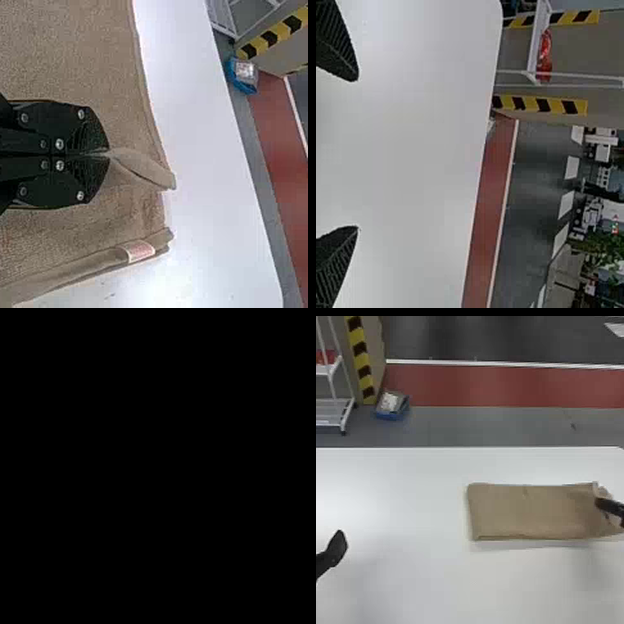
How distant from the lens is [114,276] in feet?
0.88

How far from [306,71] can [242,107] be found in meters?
1.95

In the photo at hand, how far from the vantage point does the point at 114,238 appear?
28.6 cm

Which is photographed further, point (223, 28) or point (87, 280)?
point (223, 28)

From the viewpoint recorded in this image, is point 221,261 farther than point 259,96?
No

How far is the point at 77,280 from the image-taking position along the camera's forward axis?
25.3cm

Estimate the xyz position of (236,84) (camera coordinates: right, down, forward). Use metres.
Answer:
(0.620, -0.526, 2.016)

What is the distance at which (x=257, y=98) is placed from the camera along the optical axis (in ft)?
7.63

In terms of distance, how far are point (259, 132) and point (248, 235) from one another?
195.6 centimetres

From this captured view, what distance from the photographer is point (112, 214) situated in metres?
0.29

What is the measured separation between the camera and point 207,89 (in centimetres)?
43.4

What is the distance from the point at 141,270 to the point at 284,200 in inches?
85.26

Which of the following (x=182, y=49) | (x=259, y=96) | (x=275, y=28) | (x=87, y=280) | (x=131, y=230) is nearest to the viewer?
(x=87, y=280)

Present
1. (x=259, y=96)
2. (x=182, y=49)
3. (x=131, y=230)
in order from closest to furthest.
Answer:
(x=131, y=230)
(x=182, y=49)
(x=259, y=96)

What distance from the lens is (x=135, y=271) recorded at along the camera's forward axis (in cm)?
28.1

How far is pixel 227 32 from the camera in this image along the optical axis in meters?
2.06

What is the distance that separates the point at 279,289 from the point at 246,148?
66.84 inches

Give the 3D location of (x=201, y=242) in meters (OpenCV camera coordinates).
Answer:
(0.060, 0.111, 0.341)

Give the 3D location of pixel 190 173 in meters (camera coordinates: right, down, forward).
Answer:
(0.049, 0.026, 0.362)

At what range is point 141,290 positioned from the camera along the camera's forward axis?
0.28m

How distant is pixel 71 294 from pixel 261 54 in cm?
230.1

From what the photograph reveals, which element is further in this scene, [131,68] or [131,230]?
[131,68]

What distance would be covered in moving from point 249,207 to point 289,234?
1972 millimetres
